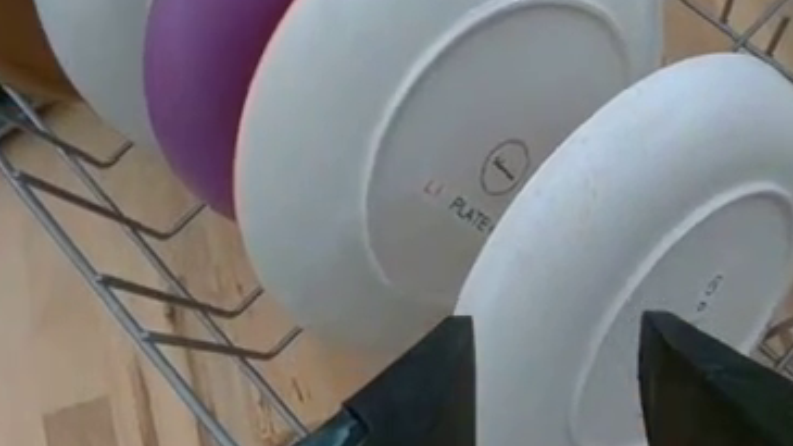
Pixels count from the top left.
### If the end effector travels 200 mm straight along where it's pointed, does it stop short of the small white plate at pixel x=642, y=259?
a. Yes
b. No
b. No

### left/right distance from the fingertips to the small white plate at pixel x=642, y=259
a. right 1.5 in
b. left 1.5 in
a. right 1.5 in

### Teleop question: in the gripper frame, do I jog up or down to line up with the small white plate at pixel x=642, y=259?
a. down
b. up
a. down

